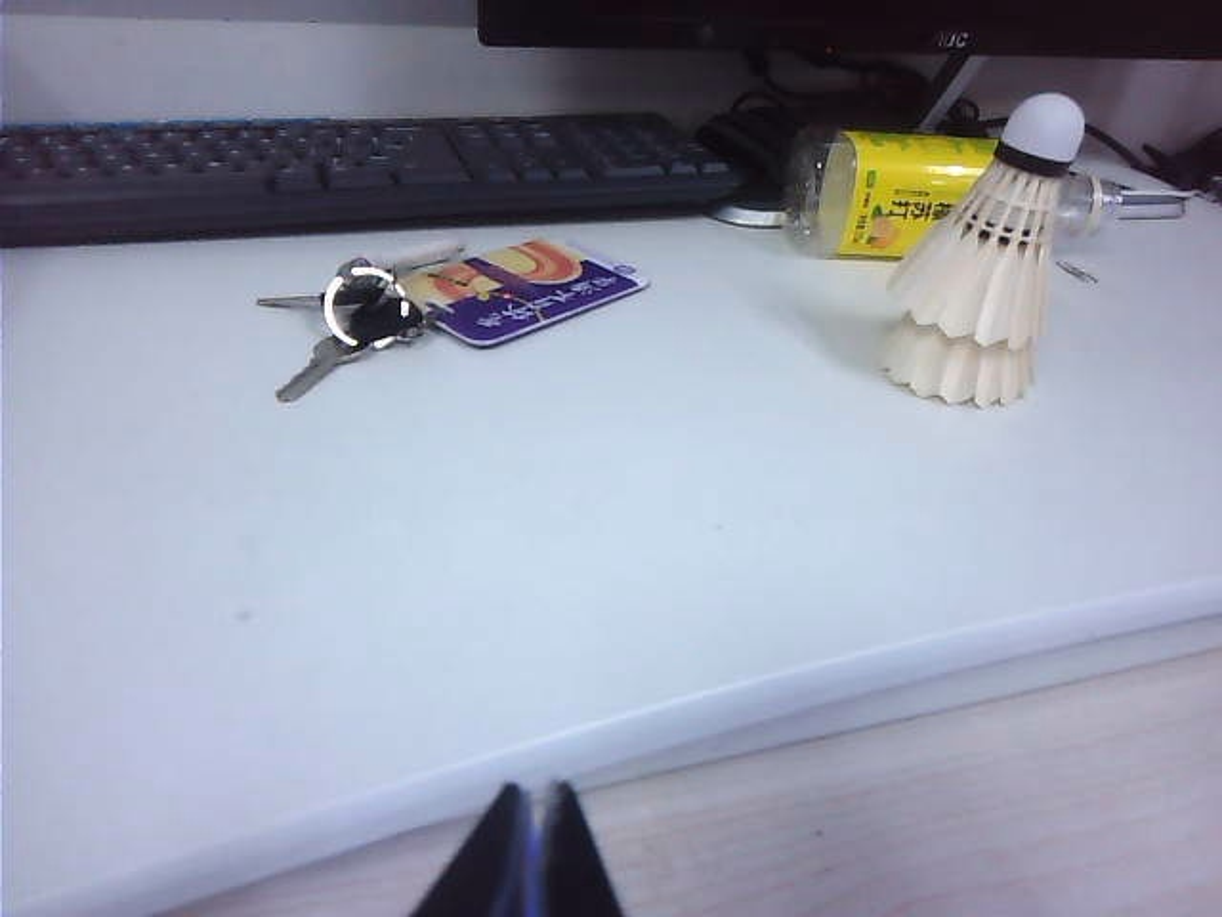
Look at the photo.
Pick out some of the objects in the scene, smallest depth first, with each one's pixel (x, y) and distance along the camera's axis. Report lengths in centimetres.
white feather shuttlecock: [972, 293], 33.1 cm
metal key: [380, 323], 35.0 cm
metal key: [356, 291], 35.1 cm
purple key card: [499, 297], 38.7 cm
black keyboard: [62, 184], 39.6 cm
clear plastic bottle: [846, 193], 44.7 cm
black cable: [883, 77], 60.8 cm
black cable: [955, 121], 62.4 cm

